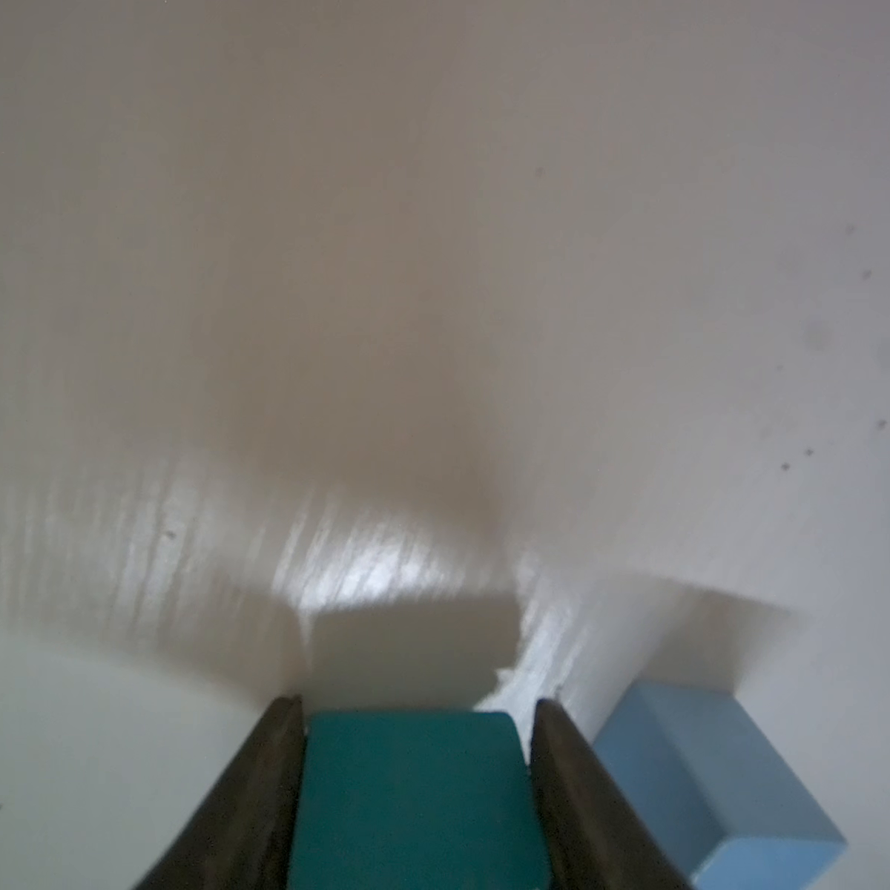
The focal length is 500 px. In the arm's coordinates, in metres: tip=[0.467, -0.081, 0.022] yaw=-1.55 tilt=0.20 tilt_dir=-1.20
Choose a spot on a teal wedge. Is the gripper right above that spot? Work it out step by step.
Teal wedge: pixel (411, 795)
Spot straight below the gripper: (417, 724)
Offset right in the image ≈ -0.003 m
Offset up in the image ≈ 0.002 m
Image right, in the arm's axes = (cos(yaw), sin(yaw)) = (cos(-1.55), sin(-1.55)) = (0.021, -1.000)
Image up, in the arm's axes = (-sin(yaw), cos(yaw)) = (1.000, 0.021)
Move = offset right × image right + offset up × image up = -0.003 × (0.021, -1.000) + 0.002 × (1.000, 0.021) = (0.002, 0.003) m
Target = tip + move = (0.467, -0.081) + (0.002, 0.003) = (0.469, -0.078) m
Length of the move = √(0.002² + 0.003²) = 0.004 m
Lined up (within 0.02 m)? 0.004 < 0.02, so yes
